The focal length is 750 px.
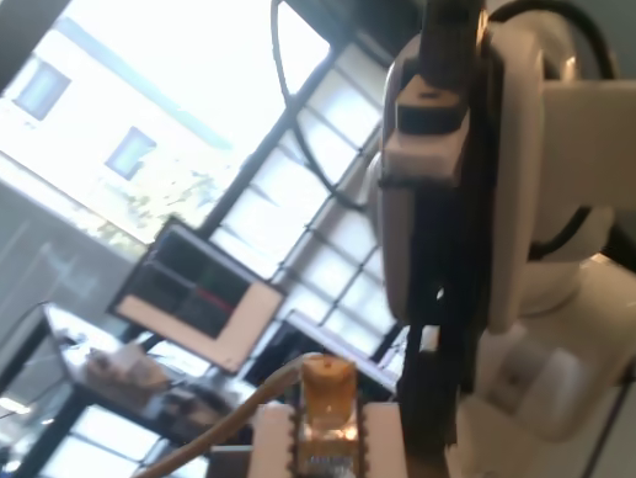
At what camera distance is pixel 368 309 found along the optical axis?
2.976 m

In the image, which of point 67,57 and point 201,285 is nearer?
point 201,285

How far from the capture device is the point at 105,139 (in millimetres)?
2588

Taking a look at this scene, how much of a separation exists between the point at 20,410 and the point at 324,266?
118.7cm

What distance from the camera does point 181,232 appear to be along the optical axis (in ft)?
6.409

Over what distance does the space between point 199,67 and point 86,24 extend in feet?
1.267

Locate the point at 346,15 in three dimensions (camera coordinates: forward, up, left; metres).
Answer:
(2.638, 0.778, -0.099)

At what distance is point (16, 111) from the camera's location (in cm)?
249.6

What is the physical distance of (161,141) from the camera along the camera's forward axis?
2.652m

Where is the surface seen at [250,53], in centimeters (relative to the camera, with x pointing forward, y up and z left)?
(270.2, 65.9, 24.0)

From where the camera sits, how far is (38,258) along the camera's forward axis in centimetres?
258.1

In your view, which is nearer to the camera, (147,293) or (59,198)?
(147,293)

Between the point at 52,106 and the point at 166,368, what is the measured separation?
3.370ft

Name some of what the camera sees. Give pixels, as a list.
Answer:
- plug (326, 397)

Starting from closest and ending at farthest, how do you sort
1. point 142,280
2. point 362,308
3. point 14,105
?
1. point 142,280
2. point 14,105
3. point 362,308

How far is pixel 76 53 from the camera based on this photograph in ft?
8.230

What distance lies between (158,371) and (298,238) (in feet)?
3.317

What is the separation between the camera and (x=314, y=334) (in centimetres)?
230.6
